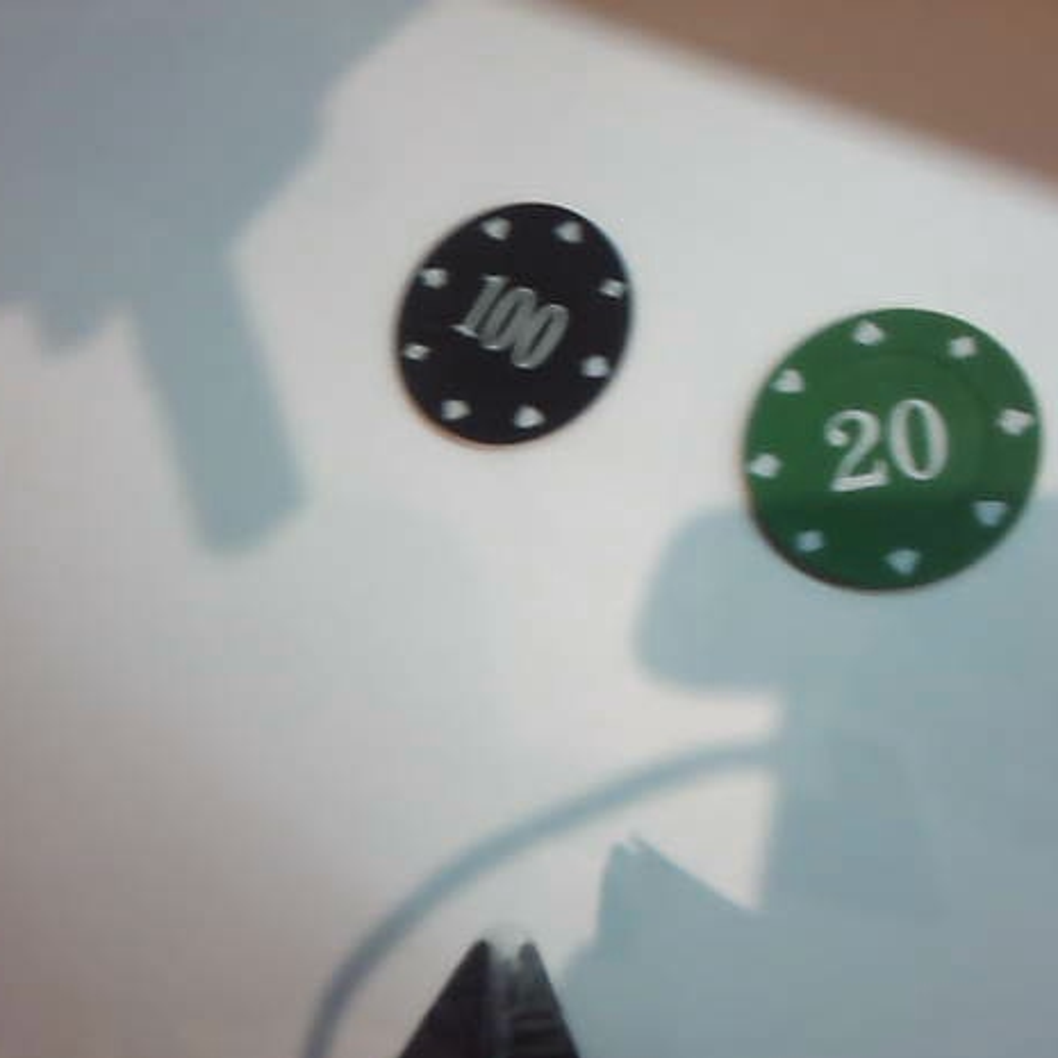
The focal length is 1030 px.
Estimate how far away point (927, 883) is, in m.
0.129
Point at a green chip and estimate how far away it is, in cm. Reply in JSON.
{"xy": [893, 444], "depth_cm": 14.0}
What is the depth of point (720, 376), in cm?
14.9
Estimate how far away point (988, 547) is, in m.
0.134
